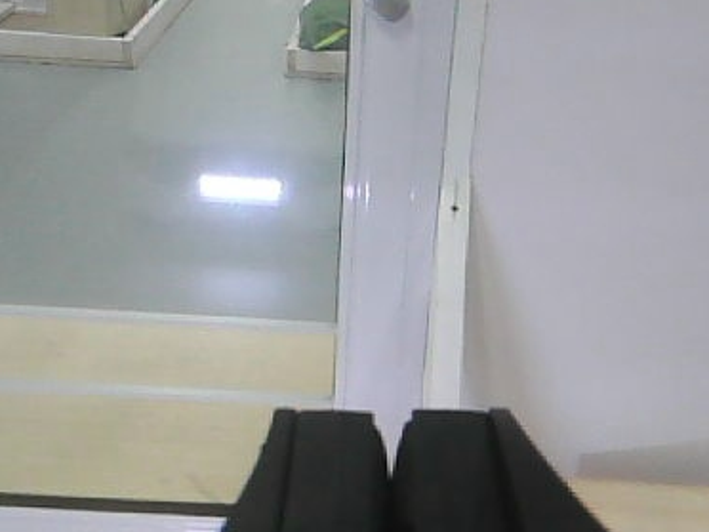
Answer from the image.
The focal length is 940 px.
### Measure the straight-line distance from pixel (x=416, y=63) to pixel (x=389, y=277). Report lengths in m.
Approx. 0.270 metres.

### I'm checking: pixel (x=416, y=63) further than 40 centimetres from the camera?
Yes.

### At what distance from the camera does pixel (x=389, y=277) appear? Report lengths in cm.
Approx. 114.6 centimetres.

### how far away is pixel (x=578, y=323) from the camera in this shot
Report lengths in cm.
Approx. 115.0 centimetres.

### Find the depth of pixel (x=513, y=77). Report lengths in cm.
Approx. 100.5 centimetres.

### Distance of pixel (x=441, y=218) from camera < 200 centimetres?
Yes.

